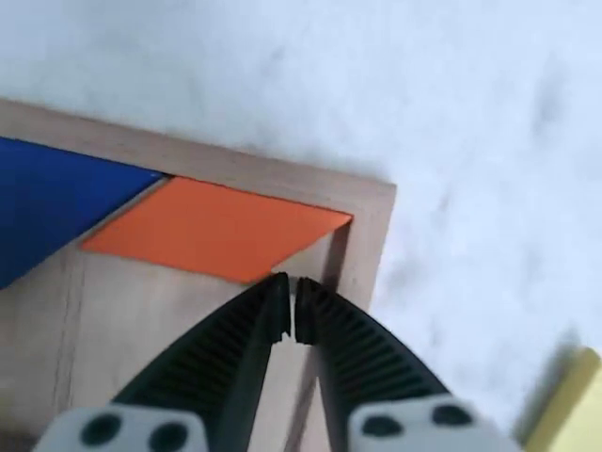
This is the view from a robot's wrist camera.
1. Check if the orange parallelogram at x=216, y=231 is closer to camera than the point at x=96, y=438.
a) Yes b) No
b
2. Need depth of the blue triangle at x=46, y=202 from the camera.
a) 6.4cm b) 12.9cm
b
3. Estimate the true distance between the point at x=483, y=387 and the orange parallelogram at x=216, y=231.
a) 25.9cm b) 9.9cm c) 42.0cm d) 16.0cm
b
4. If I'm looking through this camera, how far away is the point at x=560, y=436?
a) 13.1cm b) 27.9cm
a
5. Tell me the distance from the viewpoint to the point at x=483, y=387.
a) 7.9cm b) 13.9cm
b
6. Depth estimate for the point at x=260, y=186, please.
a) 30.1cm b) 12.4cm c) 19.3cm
b
